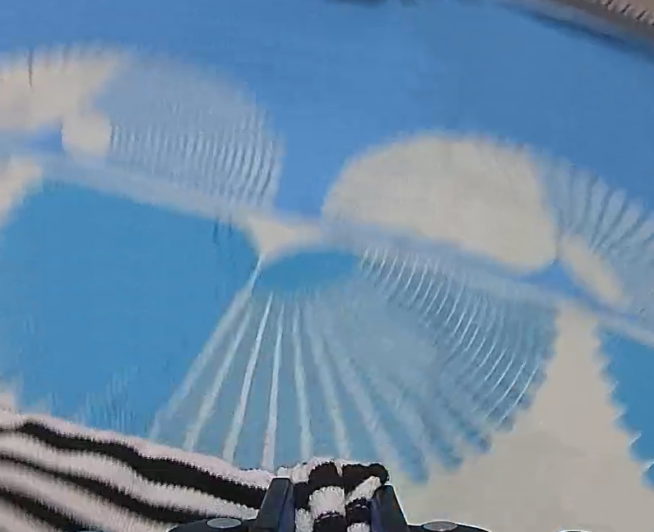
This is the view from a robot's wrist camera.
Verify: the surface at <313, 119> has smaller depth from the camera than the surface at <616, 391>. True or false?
false

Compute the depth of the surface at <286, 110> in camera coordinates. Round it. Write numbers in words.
forty-one centimetres

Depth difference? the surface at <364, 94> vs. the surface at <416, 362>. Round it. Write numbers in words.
twenty centimetres

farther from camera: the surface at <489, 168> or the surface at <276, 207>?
the surface at <489, 168>

